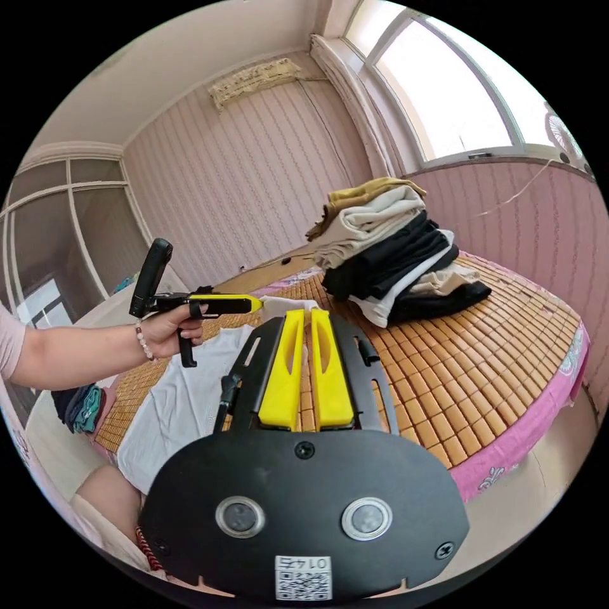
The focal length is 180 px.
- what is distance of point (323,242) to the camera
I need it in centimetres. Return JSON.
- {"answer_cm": 46.1}
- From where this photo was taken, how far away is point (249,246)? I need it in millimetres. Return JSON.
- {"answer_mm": 1813}
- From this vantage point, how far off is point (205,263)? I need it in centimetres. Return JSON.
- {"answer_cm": 186.7}
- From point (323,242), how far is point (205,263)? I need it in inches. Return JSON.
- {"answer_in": 75.0}
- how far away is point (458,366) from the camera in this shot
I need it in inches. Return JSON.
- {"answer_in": 9.7}
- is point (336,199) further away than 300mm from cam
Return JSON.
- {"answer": true}
